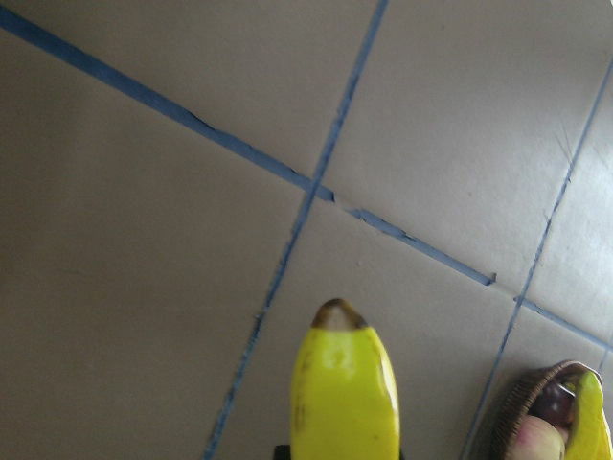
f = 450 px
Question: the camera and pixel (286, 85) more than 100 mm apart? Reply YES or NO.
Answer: YES

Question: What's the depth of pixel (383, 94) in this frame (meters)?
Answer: 0.38 m

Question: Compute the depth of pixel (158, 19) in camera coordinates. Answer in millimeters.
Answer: 266 mm

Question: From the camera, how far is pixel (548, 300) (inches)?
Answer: 25 in

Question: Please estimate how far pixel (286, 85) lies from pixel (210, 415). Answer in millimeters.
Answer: 258 mm

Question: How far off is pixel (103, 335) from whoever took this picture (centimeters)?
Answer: 29 cm

